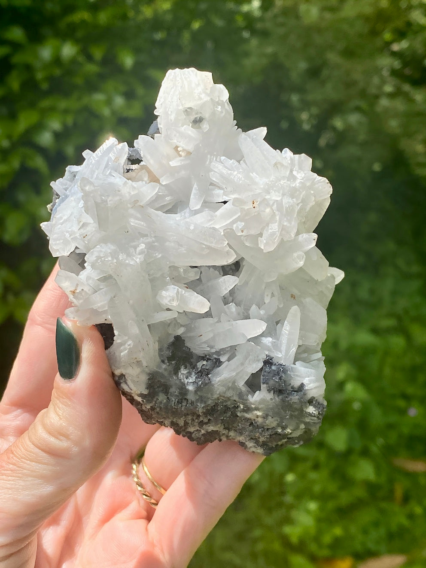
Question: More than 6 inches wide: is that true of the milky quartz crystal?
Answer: no

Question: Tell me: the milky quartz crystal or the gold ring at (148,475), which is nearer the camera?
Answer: milky quartz crystal

